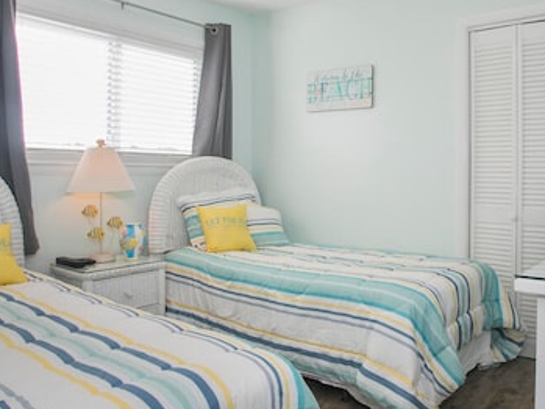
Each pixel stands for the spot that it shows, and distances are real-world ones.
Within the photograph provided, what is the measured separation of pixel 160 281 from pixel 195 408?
223 centimetres

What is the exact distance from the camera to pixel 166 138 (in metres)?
4.08

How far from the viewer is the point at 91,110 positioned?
3617 millimetres

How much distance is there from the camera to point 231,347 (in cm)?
165

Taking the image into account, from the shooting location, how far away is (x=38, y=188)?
11.1ft

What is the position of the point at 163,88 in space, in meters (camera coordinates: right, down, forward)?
(-0.84, -0.93, 4.02)

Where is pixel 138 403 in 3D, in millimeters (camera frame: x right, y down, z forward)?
(-315, 479, 1264)

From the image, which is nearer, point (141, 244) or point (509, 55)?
point (509, 55)

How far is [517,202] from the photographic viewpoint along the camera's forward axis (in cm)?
305

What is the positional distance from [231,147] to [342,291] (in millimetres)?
2232

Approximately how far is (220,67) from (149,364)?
3.16m

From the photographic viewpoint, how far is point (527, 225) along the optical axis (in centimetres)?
302

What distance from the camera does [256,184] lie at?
4628mm

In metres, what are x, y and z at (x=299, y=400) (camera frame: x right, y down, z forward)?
(0.09, 0.59, 1.51)

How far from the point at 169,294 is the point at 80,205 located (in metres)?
0.86

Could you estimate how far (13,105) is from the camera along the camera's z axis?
3130 millimetres

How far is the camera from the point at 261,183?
4593 mm

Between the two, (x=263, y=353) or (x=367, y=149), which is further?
(x=367, y=149)

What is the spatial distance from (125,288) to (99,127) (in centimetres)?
118

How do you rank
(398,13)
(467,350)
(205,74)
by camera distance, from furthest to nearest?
(205,74), (398,13), (467,350)

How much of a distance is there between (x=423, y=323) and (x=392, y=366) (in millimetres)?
238

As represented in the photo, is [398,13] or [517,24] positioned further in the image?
[398,13]

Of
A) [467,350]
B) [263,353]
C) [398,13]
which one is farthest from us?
[398,13]
